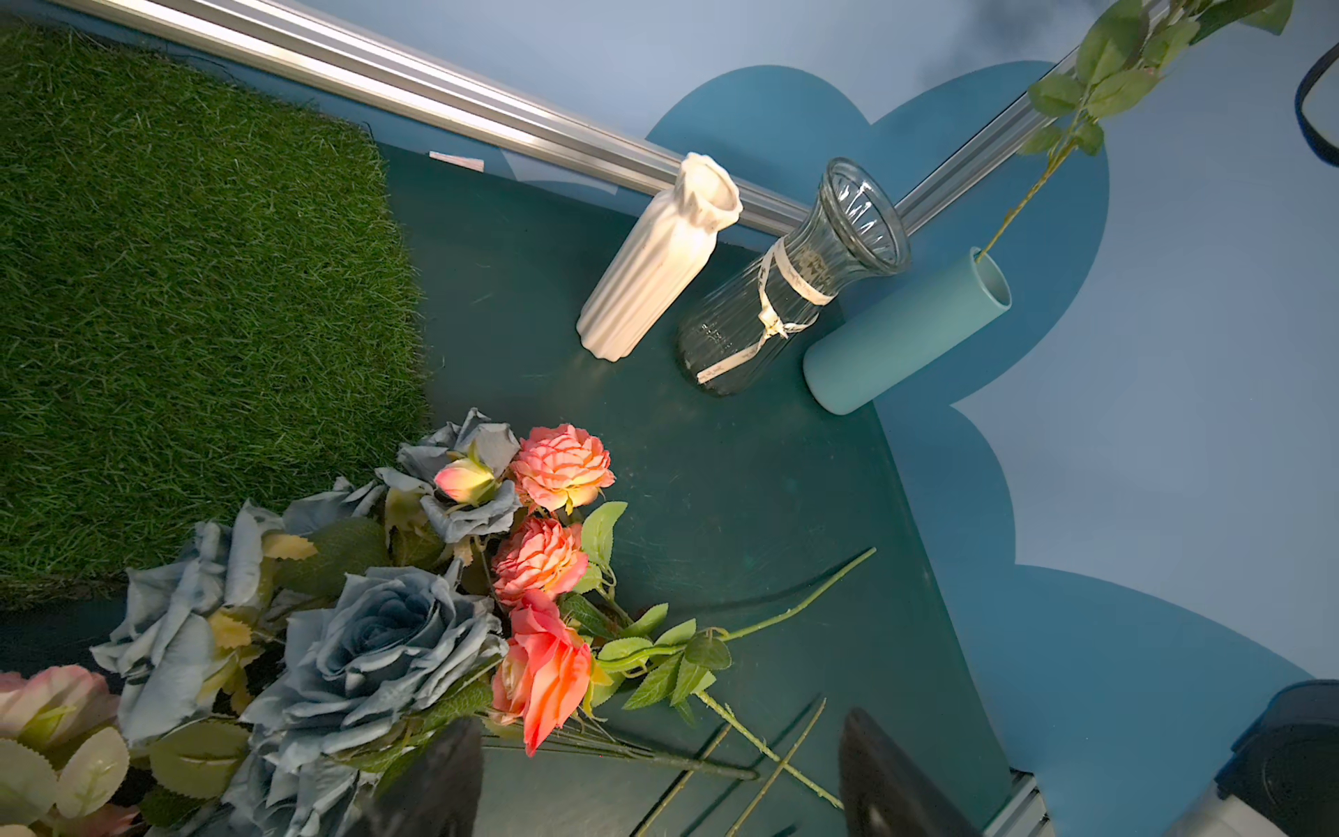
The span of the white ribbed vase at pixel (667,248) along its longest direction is 0.176 m.
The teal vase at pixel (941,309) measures 0.082 m across.
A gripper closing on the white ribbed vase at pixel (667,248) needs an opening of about 0.055 m.
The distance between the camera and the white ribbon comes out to 0.407 m.
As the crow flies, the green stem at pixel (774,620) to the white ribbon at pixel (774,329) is 0.250 m.
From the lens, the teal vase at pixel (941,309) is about 0.474 m away.
